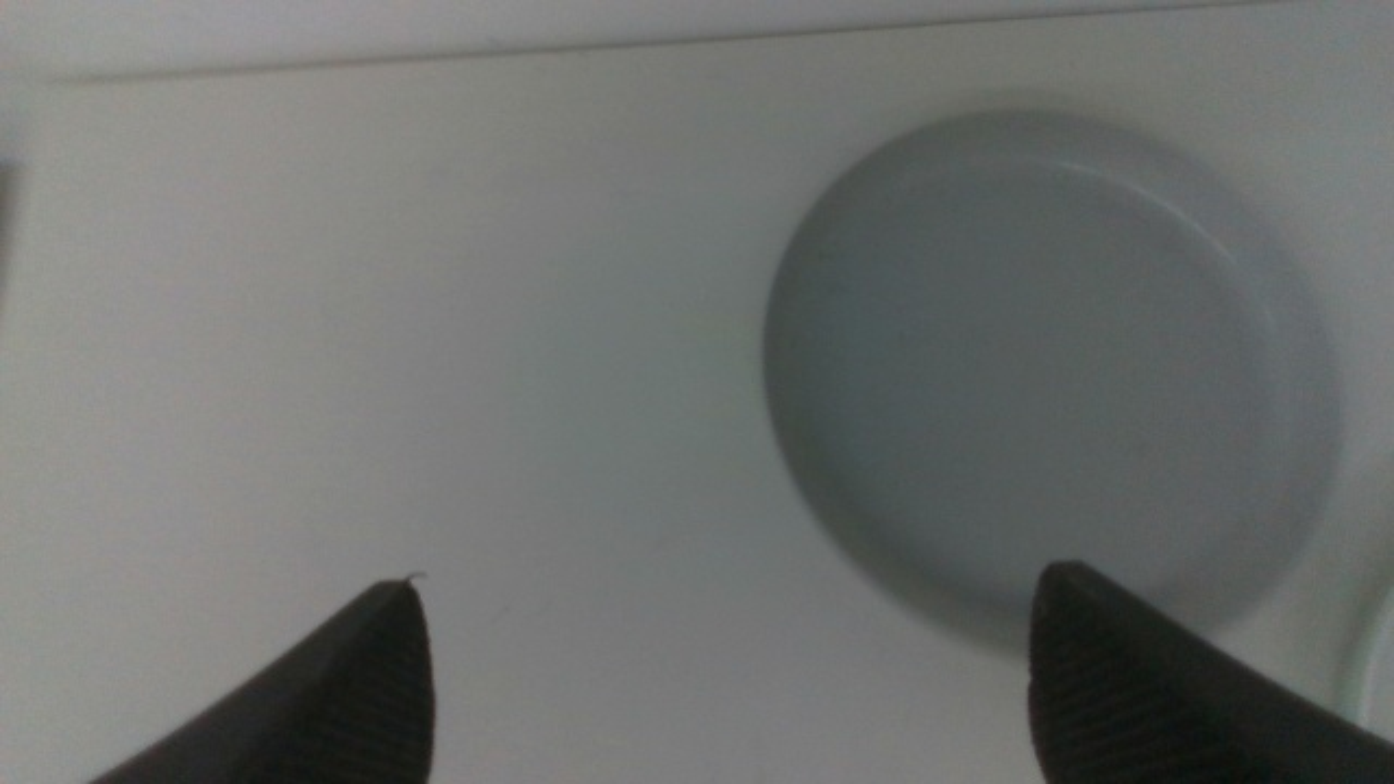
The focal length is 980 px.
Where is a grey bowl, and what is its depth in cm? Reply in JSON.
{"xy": [1046, 371], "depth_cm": 34.1}
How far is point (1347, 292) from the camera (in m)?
0.355
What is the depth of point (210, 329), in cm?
34.6
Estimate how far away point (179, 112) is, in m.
0.377
